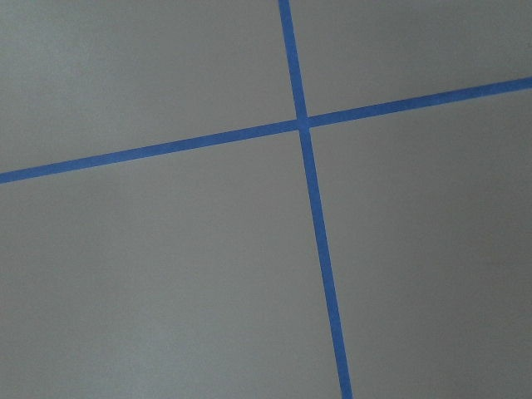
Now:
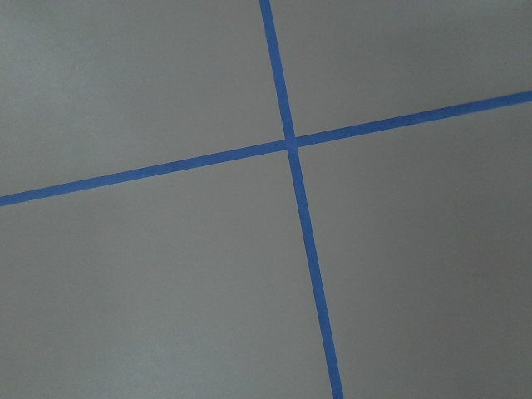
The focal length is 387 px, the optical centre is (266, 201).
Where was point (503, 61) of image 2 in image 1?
[527, 42]
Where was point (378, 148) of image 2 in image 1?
[394, 130]
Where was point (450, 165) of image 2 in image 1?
[468, 150]
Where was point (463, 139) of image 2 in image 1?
[483, 122]
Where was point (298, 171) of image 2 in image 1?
[310, 153]
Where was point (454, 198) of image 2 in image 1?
[471, 184]
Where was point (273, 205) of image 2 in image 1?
[282, 188]
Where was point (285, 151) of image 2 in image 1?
[296, 132]
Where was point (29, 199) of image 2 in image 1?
[28, 177]
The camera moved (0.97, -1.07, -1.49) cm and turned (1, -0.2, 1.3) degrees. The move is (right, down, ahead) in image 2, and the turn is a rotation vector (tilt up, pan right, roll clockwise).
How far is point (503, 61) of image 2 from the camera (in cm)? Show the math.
Match in image 1: (527, 42)
Lens distortion: small
Corrected for the turn = (527, 42) rotated by (-1, 0.2, -1.3) degrees = (524, 44)
Shift in x = 524 - 503 = 21 px
Pixels from centre = 524 - 266 = 258 px
Depth = (focal length * move right - pixels from centre * move ahead) / shift = (387 * 0.97 - 258 * (-1.49)) / 21 = (375.39 - (-384.42)) / 21 = 759.81 / 21 = 36.2 cm
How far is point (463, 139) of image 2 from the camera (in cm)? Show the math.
Match in image 1: (483, 122)
Lens distortion: small
Corrected for the turn = (483, 122) rotated by (-1, 0.2, -1.3) degrees = (482, 124)
Shift in x = 482 - 463 = 19 px
Pixels from centre = 482 - 266 = 216 px
Depth = (focal length * move right - pixels from centre * move ahead) / shift = (387 * 0.97 - 216 * (-1.49)) / 19 = (375.39 - (-321.84)) / 19 = 697.23 / 19 = 36.7 cm
